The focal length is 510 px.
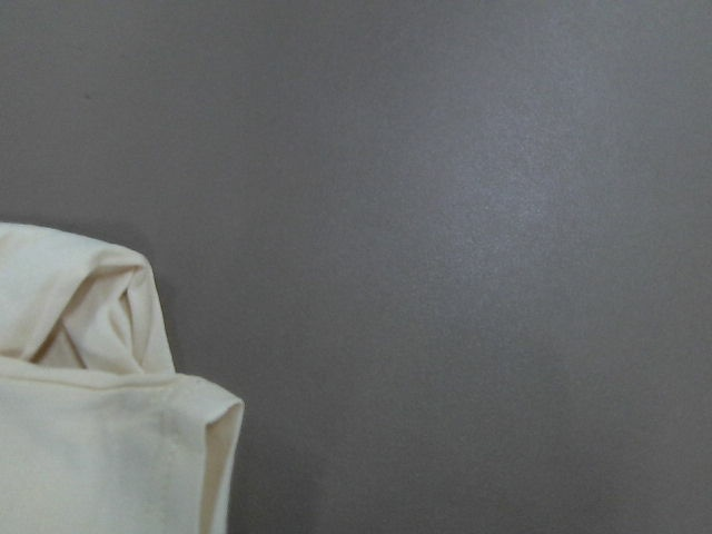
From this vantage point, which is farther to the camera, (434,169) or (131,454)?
(434,169)

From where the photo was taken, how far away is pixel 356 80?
20.7 cm

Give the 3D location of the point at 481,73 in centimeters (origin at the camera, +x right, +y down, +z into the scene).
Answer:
(5.1, -7.9, 21.2)

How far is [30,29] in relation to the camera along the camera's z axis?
0.20m

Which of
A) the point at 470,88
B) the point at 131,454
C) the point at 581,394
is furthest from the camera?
the point at 470,88

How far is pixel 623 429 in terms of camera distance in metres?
0.19

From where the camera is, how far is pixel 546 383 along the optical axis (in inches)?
7.43

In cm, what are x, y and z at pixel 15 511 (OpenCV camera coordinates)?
(-10.6, 7.6, 15.8)

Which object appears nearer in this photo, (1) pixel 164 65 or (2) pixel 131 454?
(2) pixel 131 454

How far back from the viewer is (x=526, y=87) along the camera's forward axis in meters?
0.21

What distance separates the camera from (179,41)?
204 millimetres

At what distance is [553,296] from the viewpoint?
0.20m

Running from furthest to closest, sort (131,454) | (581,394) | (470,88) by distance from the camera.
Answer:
(470,88) > (581,394) > (131,454)

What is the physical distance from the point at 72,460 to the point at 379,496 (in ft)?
0.33

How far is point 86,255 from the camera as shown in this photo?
16.7cm

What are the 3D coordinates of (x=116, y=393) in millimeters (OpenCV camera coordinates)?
(-75, 40, 160)

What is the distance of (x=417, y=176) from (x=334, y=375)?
0.08 m

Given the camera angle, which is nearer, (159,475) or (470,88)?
(159,475)

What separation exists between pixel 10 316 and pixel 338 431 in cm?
11.3

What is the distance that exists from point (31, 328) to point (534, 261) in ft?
0.58

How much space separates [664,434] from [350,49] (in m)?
0.19

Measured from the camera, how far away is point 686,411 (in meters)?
0.19

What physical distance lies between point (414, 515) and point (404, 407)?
3.6cm
